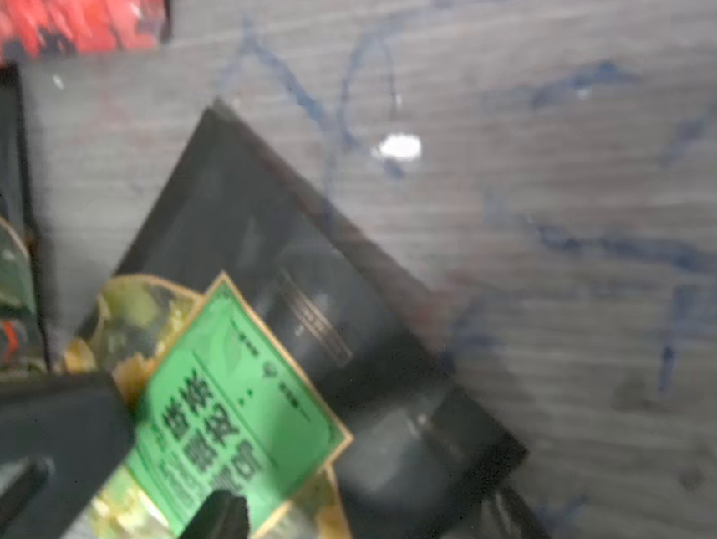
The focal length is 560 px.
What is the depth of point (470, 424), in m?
0.09
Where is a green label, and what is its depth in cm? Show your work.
Location: (238, 430)
Opposite edges: (163, 356), (282, 508)
Size in pixels = sqrt((282 - 163)^2 + (508 - 356)^2) = 193 px
True size: about 3.5 cm
Depth = focal length * true size / size in pixels = 560 * 3.5 / 193 = 10.2 cm
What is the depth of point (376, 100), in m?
0.10
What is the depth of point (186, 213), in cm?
10.9
